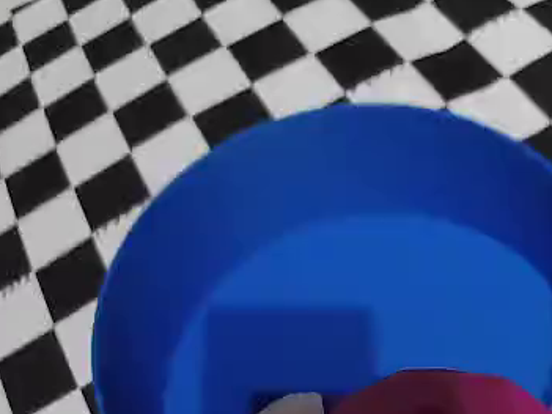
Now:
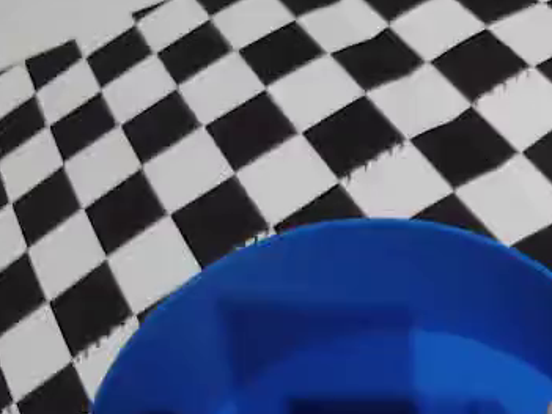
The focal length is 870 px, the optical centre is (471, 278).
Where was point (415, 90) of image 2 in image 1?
[416, 23]
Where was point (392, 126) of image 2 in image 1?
[394, 51]
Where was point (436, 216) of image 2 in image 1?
hidden
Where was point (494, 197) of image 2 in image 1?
[482, 111]
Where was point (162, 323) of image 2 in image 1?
[187, 181]
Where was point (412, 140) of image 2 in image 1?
[412, 63]
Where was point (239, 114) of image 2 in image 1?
[258, 37]
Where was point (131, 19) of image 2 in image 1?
out of view
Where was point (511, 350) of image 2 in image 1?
[490, 232]
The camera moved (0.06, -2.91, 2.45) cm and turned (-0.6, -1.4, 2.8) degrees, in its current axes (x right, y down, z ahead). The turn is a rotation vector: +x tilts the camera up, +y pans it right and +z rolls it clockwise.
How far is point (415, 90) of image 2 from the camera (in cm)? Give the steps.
Match in image 1: (416, 23)
Lens distortion: too large to triangulate
Depth by eye ≈ 23.1 cm
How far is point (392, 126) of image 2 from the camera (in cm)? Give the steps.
Match in image 1: (394, 51)
Lens distortion: too large to triangulate
Depth by eye ≈ 22.5 cm
